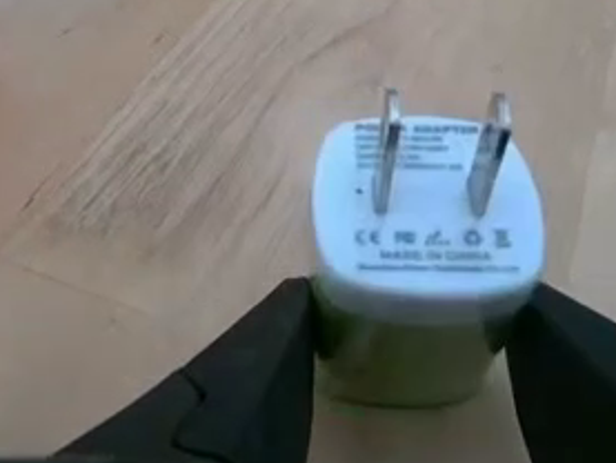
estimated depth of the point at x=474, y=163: 92 millimeters
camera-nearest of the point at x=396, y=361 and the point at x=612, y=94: The point at x=396, y=361
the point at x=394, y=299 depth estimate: 84 millimeters
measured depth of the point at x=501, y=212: 91 millimeters
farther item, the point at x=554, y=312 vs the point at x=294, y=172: The point at x=294, y=172
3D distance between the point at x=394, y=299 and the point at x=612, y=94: 87 millimeters
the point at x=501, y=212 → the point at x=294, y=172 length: 49 millimeters
